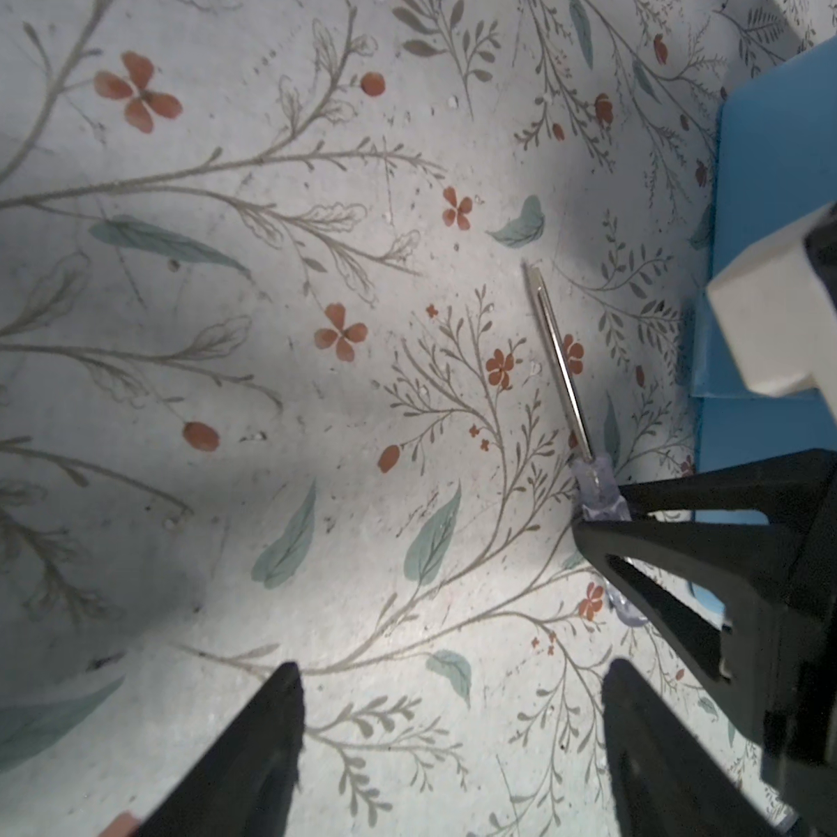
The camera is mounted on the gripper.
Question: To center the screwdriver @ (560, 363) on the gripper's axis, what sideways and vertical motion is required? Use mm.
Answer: right: 43 millimeters, then up: 26 millimeters

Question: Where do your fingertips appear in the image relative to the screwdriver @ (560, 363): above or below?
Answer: below

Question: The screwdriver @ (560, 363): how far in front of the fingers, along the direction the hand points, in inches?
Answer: roughly 4.2 inches

